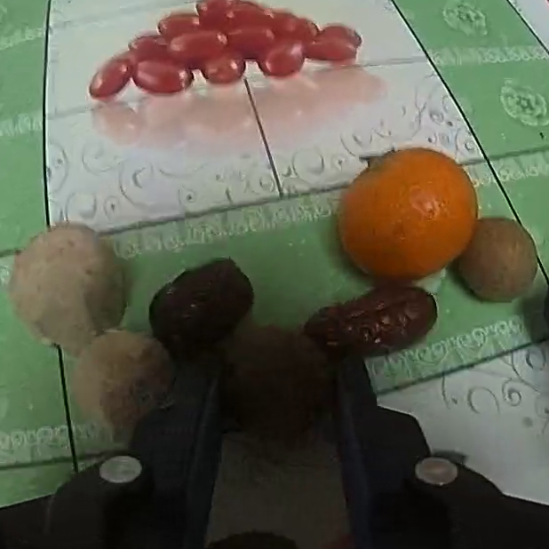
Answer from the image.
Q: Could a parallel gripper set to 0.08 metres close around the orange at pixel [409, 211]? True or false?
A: True.
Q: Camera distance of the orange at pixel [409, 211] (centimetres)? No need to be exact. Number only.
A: 12
